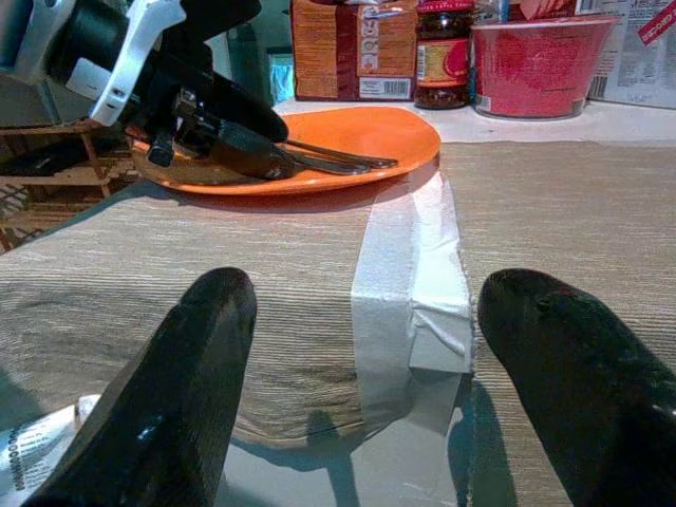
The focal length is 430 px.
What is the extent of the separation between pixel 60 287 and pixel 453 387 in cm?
18.2

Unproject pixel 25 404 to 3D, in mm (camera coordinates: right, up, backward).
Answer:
(-173, -85, -235)

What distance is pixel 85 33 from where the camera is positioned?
200mm

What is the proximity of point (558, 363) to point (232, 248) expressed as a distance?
0.160m

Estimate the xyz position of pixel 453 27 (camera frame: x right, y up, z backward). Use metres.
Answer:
(0.123, 0.239, -0.453)

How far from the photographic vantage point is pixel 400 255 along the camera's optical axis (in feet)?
0.630

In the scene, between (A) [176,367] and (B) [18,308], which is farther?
(B) [18,308]

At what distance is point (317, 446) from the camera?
0.211m

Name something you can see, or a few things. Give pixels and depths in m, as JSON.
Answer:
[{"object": "orange plate", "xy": [407, 132], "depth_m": 0.347}]

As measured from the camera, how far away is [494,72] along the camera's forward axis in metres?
0.422

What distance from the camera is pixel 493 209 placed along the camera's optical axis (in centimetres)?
23.1

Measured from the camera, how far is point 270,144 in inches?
10.42

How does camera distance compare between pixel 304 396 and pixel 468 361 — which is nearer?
pixel 468 361

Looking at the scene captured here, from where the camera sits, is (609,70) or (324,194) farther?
(609,70)

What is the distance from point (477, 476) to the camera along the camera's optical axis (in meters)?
0.183

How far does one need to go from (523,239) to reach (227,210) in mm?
158

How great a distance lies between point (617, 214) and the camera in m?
0.216

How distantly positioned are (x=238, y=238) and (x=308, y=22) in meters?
0.421
